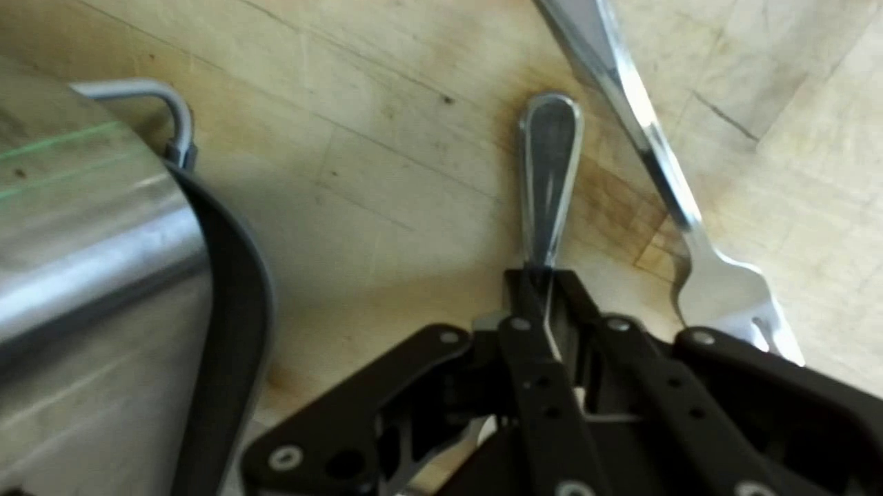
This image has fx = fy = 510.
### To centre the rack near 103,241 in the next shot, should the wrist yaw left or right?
left

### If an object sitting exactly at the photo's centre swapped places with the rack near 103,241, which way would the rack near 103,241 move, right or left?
right

